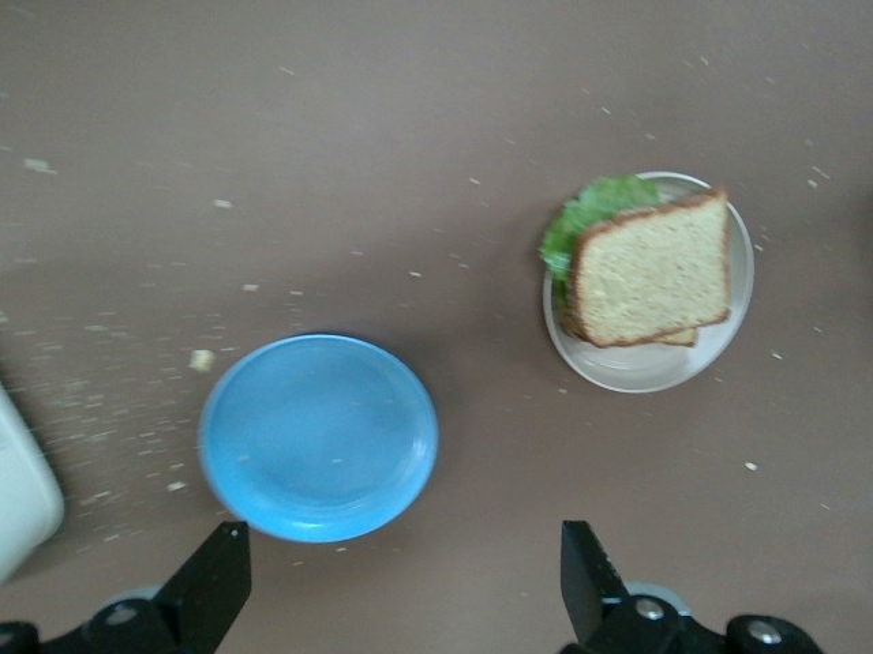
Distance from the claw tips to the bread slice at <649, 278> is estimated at 0.342 m.
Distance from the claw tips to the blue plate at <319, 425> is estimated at 0.323 m.
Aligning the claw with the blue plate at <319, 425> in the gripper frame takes 0.098 m left and 0.048 m down.
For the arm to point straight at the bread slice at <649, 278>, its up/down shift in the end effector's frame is 0.083 m up.
